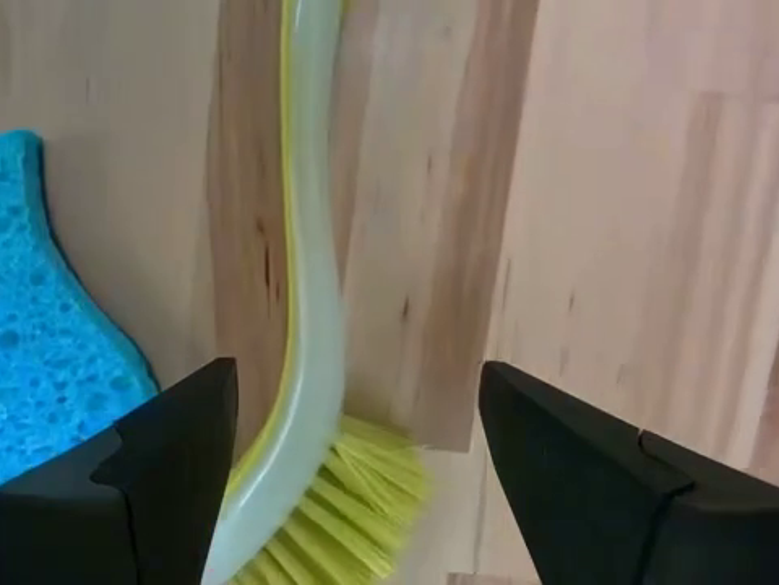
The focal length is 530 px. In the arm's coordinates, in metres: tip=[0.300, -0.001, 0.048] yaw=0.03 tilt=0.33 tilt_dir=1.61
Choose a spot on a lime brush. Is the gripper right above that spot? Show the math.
Lime brush: at (305, 424)
Spot straight below the gripper: (356, 358)
Gap right in the picture ≈ -0.014 m
Gap up in the picture ≈ -0.014 m
Picture right, in the arm's axes = (cos(yaw), sin(yaw)) = (cos(0.03), sin(0.03)) = (1.000, 0.030)
Picture up, in the arm's axes = (-sin(yaw), cos(yaw)) = (-0.030, 1.000)
Move = gap right × picture right + gap up × picture up = -0.014 × (1.000, 0.030) + (-0.014) × (-0.030, 1.000) = (-0.014, -0.014) m
Goal = tip + move = (0.300, -0.001) + (-0.014, -0.014) = (0.286, -0.015) m
Distance to move = √((-0.014)² + (-0.014)²) = 0.01980 m
Lined up (within 0.02 m)? 0.01980 < 0.02, so yes
